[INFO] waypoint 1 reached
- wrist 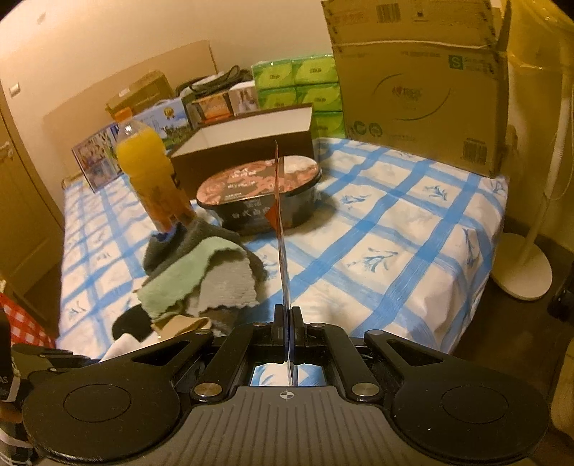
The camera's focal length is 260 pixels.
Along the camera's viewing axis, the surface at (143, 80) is 130.4 cm out.
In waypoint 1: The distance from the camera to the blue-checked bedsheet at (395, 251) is 36.4 cm.
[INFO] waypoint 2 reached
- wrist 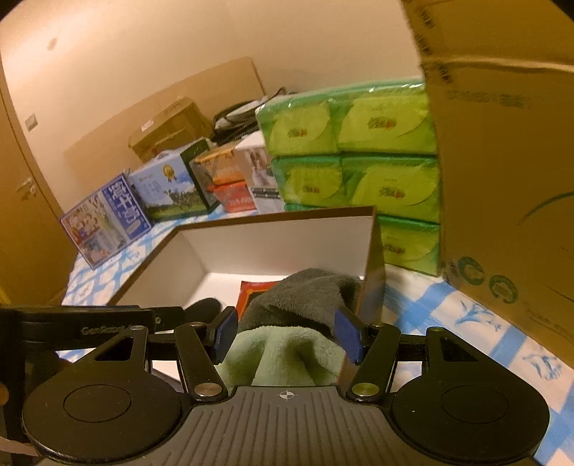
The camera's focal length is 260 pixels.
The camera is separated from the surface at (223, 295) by 44.4 cm.
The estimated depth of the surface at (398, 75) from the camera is 71.1 cm.
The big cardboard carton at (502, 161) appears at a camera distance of 15.7 cm.
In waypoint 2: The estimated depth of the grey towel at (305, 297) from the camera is 27.2 cm.
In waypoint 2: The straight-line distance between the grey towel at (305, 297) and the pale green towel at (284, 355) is 7.7 cm.
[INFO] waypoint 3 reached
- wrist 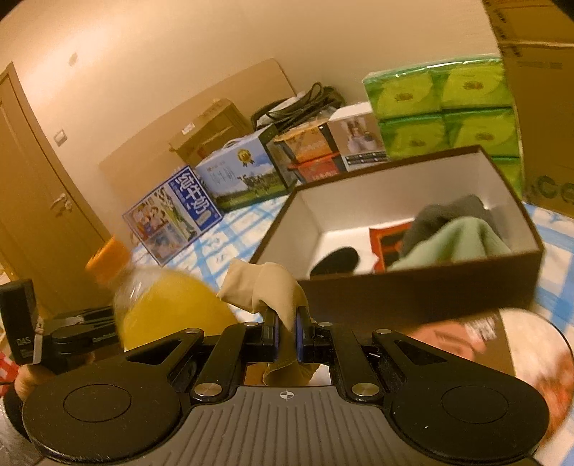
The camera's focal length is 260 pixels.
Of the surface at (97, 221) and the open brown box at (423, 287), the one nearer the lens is the open brown box at (423, 287).
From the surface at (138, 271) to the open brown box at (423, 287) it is 23.0 cm.
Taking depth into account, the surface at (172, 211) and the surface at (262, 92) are 116.8 cm apart.
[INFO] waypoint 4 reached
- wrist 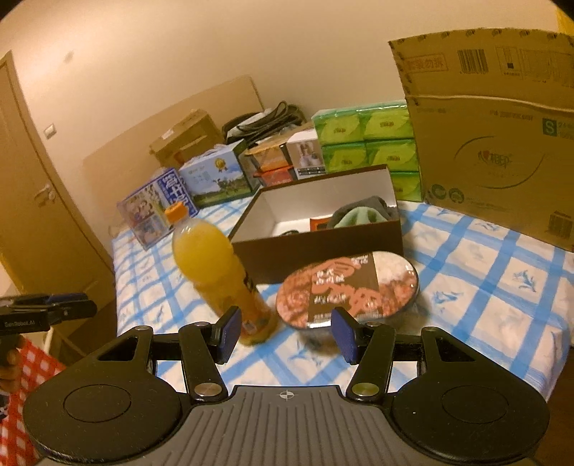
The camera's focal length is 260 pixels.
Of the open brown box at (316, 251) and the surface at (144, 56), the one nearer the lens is the open brown box at (316, 251).
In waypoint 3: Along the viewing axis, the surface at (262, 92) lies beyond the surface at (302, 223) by 104.7 cm.
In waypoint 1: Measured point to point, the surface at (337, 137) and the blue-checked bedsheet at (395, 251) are 46.4 cm apart.
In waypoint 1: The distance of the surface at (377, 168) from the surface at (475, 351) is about 63.1 cm.
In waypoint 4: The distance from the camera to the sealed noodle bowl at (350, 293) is 36.7 cm.
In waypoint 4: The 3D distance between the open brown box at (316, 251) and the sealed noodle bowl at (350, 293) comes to 12.9 cm.
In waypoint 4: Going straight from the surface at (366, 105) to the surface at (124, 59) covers 169.9 cm.
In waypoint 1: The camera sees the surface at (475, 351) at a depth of 62.9 cm.
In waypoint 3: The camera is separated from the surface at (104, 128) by 124.0 cm.
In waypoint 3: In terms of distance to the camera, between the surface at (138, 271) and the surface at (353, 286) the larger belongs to the surface at (353, 286).
